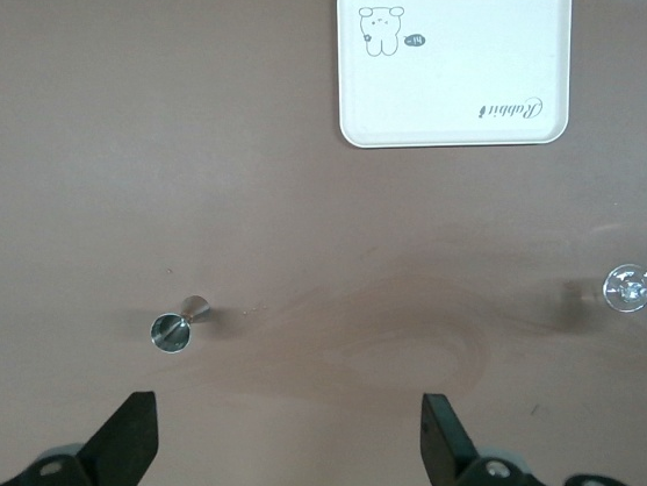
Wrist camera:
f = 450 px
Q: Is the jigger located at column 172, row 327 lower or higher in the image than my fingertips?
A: higher
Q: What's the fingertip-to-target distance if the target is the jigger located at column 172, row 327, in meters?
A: 0.417 m
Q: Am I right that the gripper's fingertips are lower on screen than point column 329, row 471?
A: no
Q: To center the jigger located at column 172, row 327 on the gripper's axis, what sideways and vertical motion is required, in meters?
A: left: 0.166 m; down: 0.064 m
